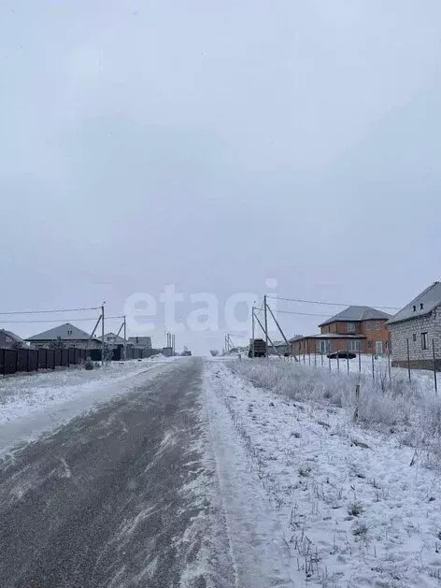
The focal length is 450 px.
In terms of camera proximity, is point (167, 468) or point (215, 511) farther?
point (167, 468)

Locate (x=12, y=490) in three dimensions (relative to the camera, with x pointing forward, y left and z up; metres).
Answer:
(5.26, 2.53, -2.40)

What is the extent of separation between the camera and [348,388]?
49.5 feet

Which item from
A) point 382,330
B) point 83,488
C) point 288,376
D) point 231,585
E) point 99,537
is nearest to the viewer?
point 231,585

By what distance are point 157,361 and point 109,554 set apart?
2362 inches

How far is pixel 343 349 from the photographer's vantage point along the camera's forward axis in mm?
65899

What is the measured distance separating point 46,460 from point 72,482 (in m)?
1.24

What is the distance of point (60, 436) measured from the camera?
851cm

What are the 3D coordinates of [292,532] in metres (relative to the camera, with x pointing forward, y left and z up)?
(4.21, -0.69, -2.28)

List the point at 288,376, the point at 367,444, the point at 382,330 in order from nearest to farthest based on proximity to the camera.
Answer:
1. the point at 367,444
2. the point at 288,376
3. the point at 382,330

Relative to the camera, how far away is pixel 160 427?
9.56 m

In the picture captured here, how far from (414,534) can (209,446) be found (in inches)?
161

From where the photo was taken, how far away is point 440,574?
11.3ft

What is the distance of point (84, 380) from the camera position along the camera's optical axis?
23.9 metres

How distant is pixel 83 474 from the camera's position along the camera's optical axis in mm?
6060

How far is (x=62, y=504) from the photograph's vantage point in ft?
16.0

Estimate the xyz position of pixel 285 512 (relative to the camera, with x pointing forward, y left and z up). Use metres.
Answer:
(4.69, -0.69, -2.33)

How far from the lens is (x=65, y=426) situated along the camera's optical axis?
9.50m

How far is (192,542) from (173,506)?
102 cm

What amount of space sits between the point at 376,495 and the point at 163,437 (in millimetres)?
4498

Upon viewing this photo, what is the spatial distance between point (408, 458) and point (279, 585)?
15.2ft

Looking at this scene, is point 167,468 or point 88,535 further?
point 167,468
